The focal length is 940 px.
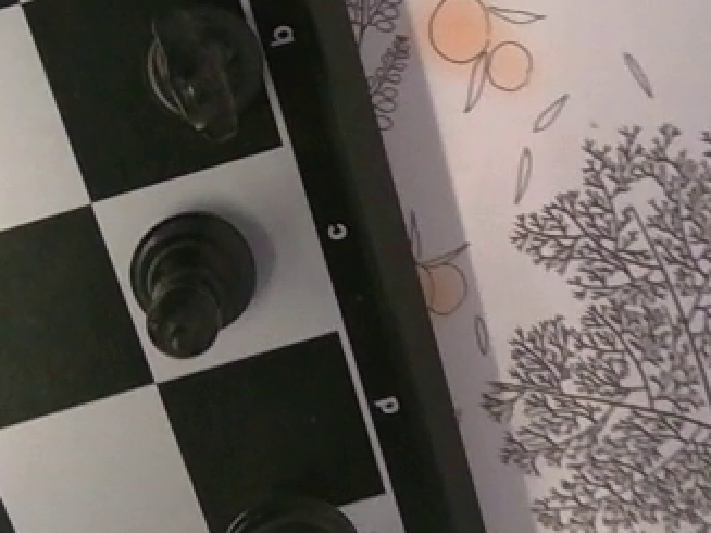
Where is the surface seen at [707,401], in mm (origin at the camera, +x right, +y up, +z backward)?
(69, -27, -186)

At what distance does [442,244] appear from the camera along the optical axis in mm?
172

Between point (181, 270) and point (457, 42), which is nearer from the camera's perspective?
point (181, 270)

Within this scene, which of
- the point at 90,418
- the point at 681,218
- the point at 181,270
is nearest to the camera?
the point at 181,270

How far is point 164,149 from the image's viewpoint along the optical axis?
0.145 metres

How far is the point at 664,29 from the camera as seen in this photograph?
0.167 m

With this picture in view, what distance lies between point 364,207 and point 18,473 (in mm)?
74

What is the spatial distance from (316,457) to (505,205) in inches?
2.23

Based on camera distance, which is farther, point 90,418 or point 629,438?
point 629,438

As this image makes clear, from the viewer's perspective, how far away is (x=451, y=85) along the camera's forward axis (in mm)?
165

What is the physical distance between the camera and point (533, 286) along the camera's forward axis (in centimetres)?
17.6

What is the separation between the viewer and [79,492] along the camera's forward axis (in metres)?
0.157

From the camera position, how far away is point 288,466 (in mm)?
160

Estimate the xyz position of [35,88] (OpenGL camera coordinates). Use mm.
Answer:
(-49, 27, -141)

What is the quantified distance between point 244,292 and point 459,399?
53mm

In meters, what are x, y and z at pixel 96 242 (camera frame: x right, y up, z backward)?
(-0.041, 0.004, -0.148)

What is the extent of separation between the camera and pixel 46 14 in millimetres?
138

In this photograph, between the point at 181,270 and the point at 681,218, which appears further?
the point at 681,218

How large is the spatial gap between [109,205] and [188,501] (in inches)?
2.08

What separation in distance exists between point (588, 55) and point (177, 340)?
0.299ft

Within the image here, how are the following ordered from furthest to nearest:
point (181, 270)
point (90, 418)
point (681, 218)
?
1. point (681, 218)
2. point (90, 418)
3. point (181, 270)

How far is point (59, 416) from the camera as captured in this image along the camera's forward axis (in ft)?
0.505
